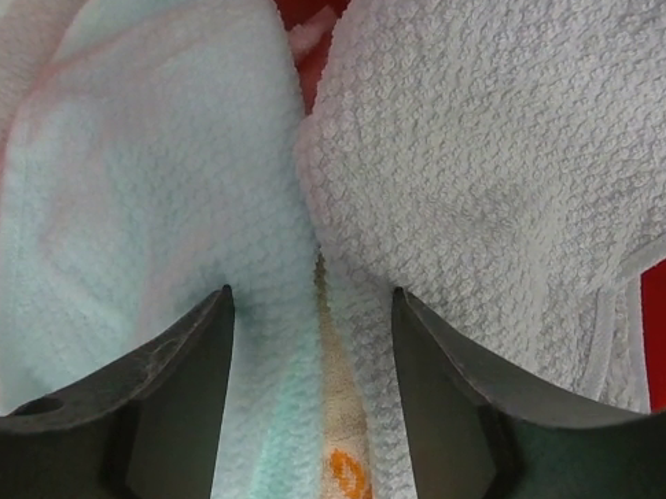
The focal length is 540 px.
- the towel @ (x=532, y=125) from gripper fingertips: 7.4 cm
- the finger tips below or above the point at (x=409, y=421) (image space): above
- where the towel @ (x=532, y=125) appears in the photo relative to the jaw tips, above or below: above
